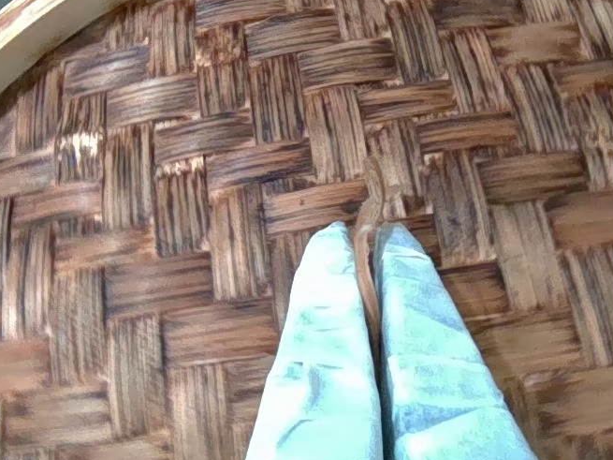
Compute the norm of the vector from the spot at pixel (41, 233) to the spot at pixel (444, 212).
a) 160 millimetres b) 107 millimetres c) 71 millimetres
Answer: b
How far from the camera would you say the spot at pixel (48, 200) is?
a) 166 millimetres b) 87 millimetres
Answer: a
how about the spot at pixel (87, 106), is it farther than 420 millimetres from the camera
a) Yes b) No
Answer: b
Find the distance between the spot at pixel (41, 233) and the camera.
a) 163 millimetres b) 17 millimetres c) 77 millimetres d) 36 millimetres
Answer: a
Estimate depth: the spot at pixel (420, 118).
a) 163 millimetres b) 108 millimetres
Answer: a
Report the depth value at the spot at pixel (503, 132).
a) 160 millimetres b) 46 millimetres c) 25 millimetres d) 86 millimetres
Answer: a
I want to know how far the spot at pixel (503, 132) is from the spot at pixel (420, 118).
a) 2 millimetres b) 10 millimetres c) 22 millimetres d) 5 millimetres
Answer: c
